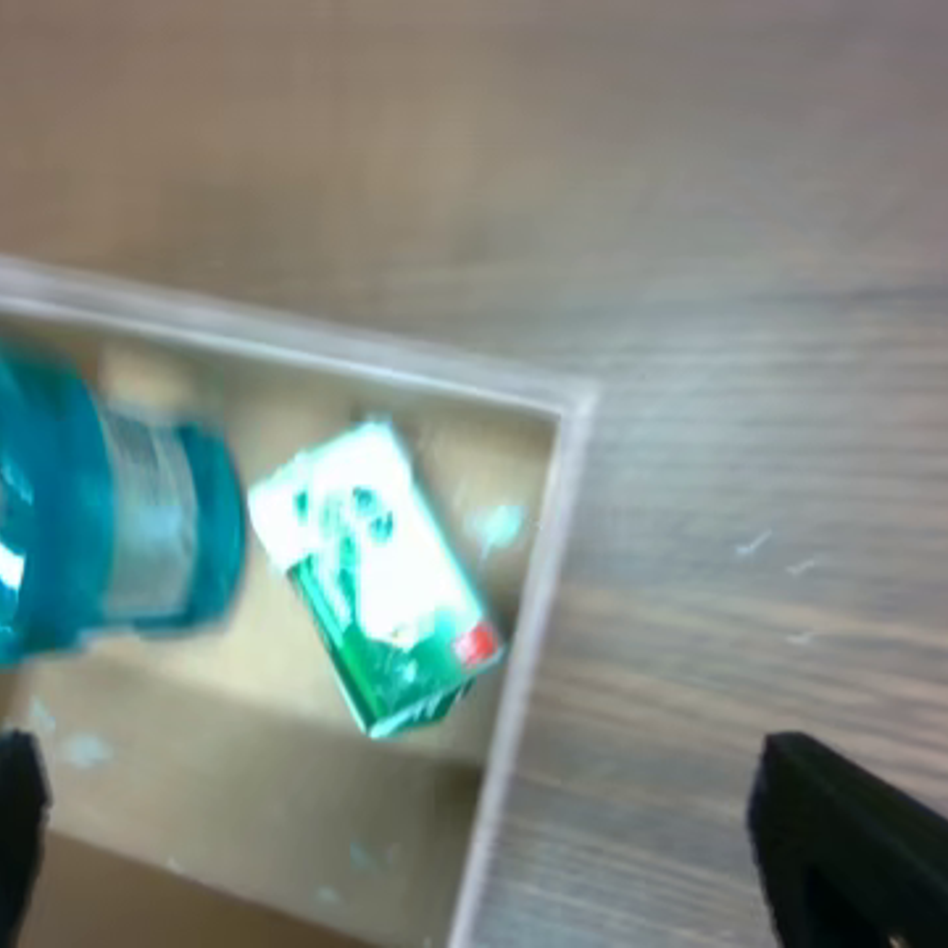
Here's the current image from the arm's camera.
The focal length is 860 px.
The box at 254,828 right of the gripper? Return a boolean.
false
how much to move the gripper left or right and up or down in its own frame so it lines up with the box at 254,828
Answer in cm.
Move 4.8 centimeters to the left and 17.5 centimeters down.
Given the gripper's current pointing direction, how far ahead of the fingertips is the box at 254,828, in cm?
15.5 centimeters along the approach axis.
